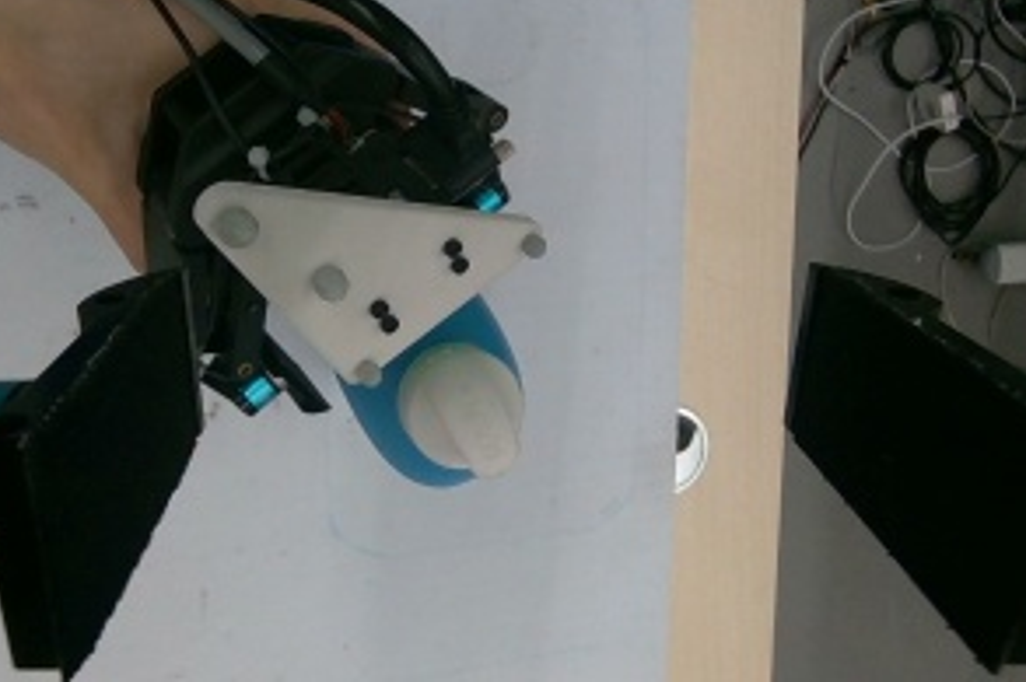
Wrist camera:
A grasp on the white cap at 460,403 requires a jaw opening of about 3.2 cm.
